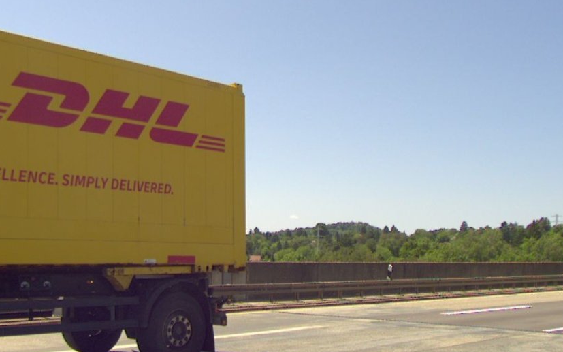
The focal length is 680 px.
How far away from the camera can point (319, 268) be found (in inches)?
995

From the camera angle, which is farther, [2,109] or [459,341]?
[459,341]

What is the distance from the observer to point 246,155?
33.7ft

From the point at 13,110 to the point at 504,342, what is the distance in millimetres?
9226

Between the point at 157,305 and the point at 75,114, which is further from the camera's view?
the point at 157,305

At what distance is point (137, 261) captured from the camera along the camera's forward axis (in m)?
8.57

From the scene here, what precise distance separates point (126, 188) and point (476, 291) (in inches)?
1013

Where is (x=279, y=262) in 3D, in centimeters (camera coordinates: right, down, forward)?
(-9, 289, 2362)

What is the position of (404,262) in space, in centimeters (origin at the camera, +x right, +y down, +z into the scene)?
(511, 355, 2960)

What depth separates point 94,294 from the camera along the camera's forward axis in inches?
346

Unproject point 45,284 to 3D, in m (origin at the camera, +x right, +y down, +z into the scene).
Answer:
(-2.86, 1.24, 7.82)

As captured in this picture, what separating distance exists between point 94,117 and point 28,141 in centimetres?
98

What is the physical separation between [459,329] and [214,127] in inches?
311

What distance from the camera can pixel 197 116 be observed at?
31.5 ft

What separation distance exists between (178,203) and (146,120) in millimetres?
1162

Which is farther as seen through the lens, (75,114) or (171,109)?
(171,109)

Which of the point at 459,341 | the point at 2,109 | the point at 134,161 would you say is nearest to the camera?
the point at 2,109

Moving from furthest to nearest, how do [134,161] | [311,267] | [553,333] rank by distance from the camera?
[311,267] > [553,333] > [134,161]

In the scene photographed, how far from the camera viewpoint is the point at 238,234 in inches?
397

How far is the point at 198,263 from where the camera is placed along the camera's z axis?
372 inches

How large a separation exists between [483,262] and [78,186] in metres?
29.9

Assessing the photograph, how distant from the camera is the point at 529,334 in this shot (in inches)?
557

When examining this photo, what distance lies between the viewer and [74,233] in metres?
7.93
